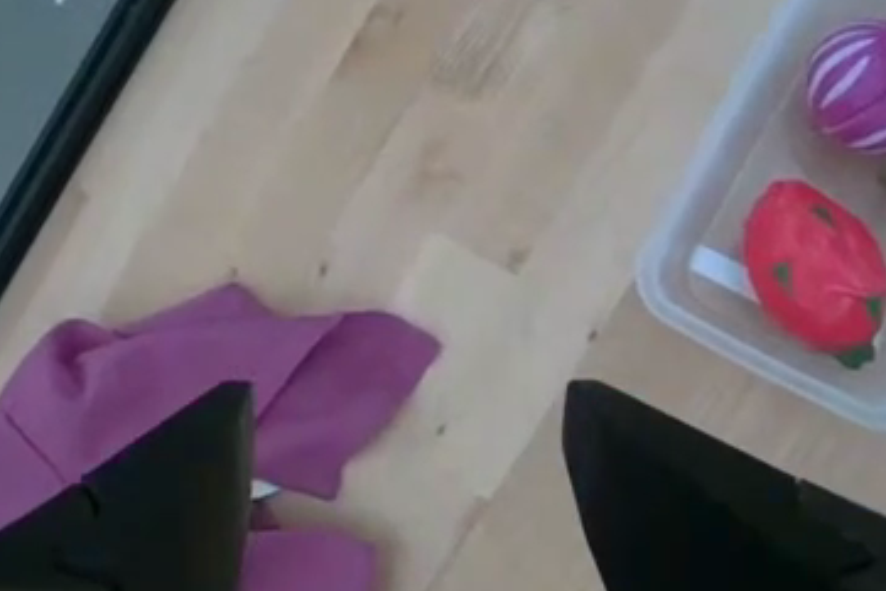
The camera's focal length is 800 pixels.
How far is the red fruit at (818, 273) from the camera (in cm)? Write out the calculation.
Real size ≈ 5.0 cm
Endpoints: (782, 328), (856, 217)
Apparent size = √((856 − 782)² + (328 − 217)²) = 133 px
Depth = focal length × real size / apparent size = 800 × 5.0 / 133 = 30.1 cm
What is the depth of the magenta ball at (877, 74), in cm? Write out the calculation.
Real size ≈ 5.1 cm
Endpoints: (877, 20), (877, 153)
Apparent size = 153 − 20 = 133 px
Depth = focal length × real size / apparent size = 800 × 5.1 / 133 = 30.7 cm
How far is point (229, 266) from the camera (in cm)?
43.4
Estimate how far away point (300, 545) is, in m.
0.38
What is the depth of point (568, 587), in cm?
36.0
